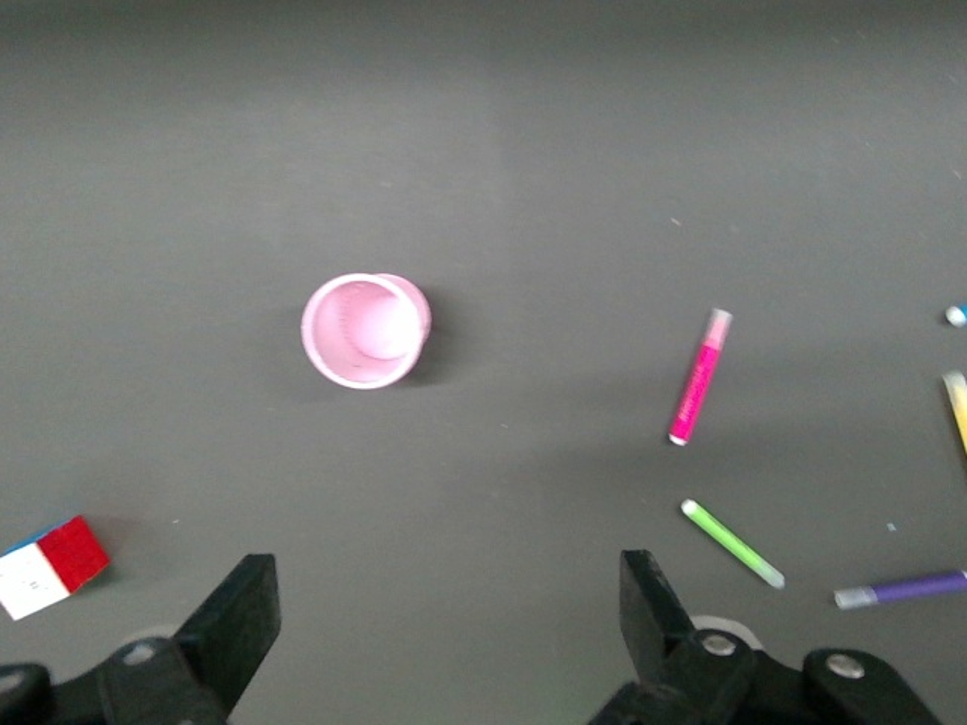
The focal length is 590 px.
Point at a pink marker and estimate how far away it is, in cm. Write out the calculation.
Pixel: (698, 379)
Opposite edges: (675, 444), (724, 311)
Size in the image = sqrt((724 - 675)^2 + (444 - 311)^2) = 142 px
Real size ≈ 13.4 cm
Depth = focal length * real size / size in the image = 590 * 13.4 / 142 = 55.7 cm
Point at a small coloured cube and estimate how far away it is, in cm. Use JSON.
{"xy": [53, 564], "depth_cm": 53.7}
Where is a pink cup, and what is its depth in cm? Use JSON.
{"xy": [366, 331], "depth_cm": 54.8}
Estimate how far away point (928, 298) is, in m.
0.544
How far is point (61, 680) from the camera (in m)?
0.623
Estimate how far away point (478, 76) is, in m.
0.506
